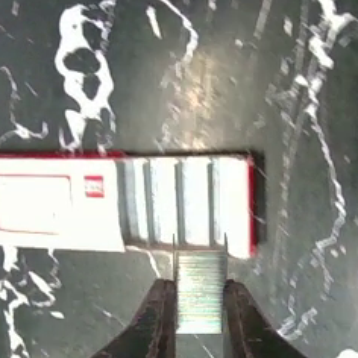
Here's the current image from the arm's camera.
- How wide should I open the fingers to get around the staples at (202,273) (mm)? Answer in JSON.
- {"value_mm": 10}
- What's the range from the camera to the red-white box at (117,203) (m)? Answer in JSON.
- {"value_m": 0.240}
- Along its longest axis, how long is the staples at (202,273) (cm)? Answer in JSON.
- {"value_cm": 1.9}
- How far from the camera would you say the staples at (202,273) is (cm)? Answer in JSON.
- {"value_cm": 14.1}
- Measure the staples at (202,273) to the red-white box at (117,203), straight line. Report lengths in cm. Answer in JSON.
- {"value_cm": 10.7}
